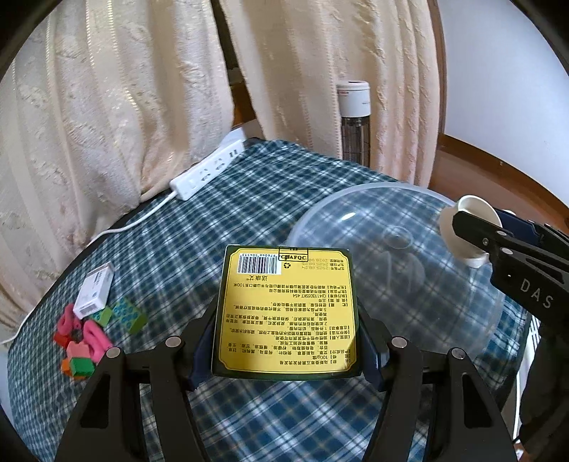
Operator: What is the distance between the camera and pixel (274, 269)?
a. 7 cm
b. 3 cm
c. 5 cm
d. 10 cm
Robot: d
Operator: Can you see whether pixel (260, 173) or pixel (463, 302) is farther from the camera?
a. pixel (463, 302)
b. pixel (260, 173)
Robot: b
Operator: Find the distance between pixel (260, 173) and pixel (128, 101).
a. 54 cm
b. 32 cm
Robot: b
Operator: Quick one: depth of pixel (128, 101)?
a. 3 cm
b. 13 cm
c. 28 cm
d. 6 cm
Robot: c
